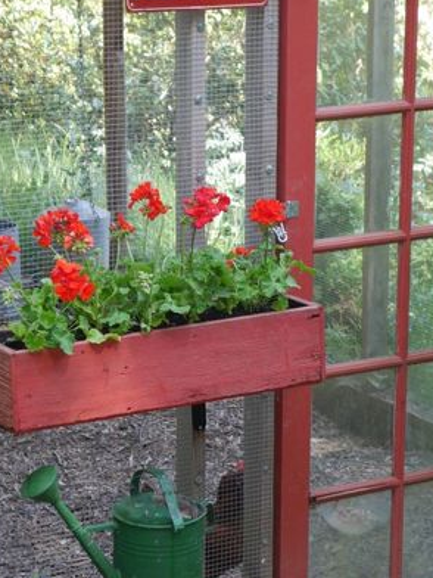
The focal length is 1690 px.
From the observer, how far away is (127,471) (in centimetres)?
521

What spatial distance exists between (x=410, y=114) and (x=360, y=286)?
54 cm

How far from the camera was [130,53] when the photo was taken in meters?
4.91

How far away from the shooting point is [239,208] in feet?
16.4

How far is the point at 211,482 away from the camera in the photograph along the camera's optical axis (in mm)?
5506

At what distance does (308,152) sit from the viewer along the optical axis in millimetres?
4951

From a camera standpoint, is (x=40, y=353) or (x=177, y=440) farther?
(x=177, y=440)

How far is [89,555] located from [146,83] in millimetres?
1355

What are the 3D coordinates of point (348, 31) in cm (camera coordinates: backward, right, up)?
(-495, 38, 75)

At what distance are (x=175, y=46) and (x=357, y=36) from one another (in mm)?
587

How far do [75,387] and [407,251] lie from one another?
1.33 m

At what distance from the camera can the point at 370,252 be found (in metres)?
5.13

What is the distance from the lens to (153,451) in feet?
17.9

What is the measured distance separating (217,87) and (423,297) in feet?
3.16

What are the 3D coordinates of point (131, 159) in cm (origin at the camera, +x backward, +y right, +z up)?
(-493, -25, 37)

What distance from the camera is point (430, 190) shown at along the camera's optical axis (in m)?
5.22

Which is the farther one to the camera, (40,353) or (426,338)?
(426,338)

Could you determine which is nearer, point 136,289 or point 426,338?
point 136,289

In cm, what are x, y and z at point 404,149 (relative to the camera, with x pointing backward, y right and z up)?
(-511, 57, 42)

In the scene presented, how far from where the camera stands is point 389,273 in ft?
17.0

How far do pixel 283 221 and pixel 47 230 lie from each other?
0.86 metres
